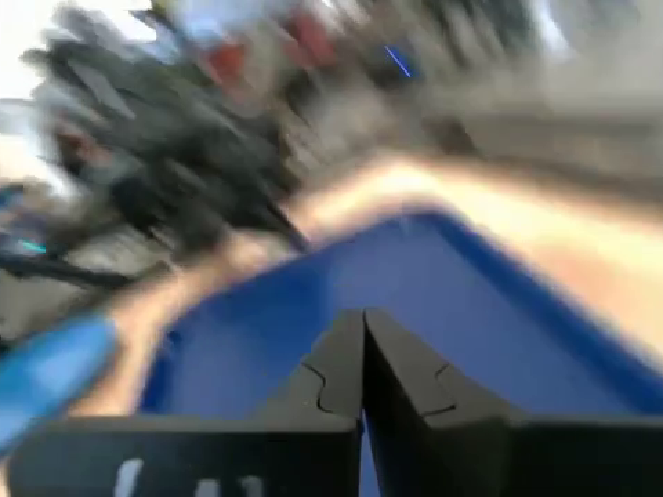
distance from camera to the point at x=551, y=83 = 223 cm.
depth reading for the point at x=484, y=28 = 312 cm.
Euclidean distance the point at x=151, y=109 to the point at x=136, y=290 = 28 cm.
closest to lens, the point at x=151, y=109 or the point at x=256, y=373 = The point at x=256, y=373.
